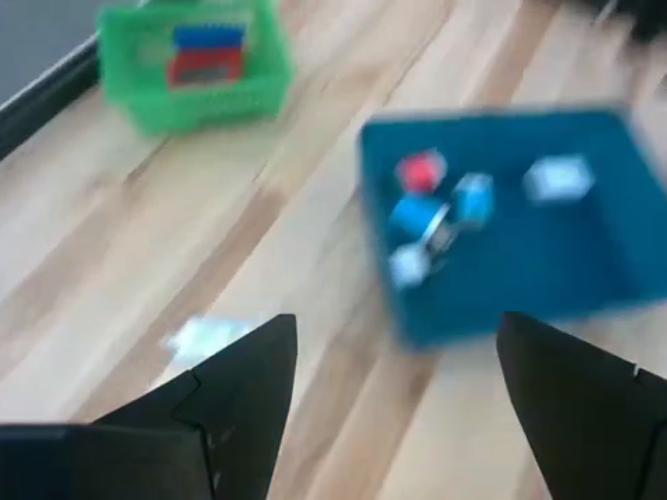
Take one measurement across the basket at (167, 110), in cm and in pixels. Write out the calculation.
True size ≈ 15.5 cm
Opposite edges: (102, 73), (289, 57)
Size in the image = √((289 - 102)² + (73 - 57)²) = 188 px
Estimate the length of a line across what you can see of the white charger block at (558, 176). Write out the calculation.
True size ≈ 4.2 cm
Opposite edges: (558, 157), (560, 200)
Size in the image = √((560 - 558)² + (200 - 157)²) = 43 px
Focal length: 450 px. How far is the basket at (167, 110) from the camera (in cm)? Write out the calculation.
Distance from the camera = focal length × true size / size in the image = 450 × 15.5 / 188 = 37.1 cm
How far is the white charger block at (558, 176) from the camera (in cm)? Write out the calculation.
Distance from the camera = focal length × true size / size in the image = 450 × 4.2 / 43 = 44.0 cm
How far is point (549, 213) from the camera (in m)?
0.436
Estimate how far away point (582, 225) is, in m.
0.435
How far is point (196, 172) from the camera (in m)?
0.403
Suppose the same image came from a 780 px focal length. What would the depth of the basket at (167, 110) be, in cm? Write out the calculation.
Distance from the camera = focal length × true size / size in the image = 780 × 15.5 / 188 = 64.3 cm
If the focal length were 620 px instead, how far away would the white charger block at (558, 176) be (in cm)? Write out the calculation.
Distance from the camera = focal length × true size / size in the image = 620 × 4.2 / 43 = 60.6 cm
